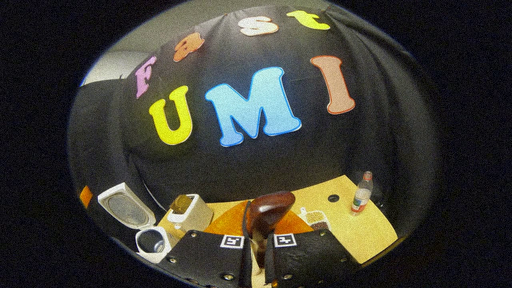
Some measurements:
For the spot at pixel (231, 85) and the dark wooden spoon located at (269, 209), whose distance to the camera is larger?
the spot at pixel (231, 85)

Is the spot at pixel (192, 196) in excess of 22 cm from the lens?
yes

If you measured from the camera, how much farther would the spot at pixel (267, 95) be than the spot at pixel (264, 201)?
35.9 cm

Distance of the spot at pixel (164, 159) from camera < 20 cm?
no

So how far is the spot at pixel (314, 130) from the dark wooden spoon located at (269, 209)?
46.3 cm

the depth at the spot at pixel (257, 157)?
52.5 cm

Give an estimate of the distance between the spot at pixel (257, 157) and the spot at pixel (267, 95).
28.1 cm

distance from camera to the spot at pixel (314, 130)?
46.3 cm

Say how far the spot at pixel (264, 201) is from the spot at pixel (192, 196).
55.7 cm

